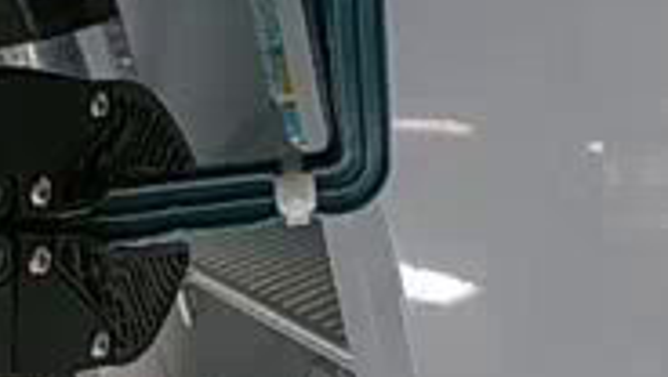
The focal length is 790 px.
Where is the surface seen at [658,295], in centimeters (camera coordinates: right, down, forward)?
(15.9, 5.2, 36.5)

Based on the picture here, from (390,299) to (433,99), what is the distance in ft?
0.238

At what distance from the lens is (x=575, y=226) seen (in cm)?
32.5

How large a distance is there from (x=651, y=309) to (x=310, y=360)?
0.437 m

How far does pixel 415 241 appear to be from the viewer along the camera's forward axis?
0.919 ft

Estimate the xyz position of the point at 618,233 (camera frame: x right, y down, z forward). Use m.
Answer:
(0.129, 0.020, 0.342)

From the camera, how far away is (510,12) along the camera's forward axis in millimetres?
290

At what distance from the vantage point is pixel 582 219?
32.7 centimetres

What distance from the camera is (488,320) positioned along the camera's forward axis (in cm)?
30.5

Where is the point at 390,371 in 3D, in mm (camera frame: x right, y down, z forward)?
(21, 68, 290)

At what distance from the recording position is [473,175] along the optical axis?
0.291 m

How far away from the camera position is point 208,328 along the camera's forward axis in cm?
73.1

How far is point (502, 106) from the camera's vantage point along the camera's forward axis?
294 mm

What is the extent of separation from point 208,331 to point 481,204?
48.4cm

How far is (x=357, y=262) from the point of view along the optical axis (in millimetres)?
277
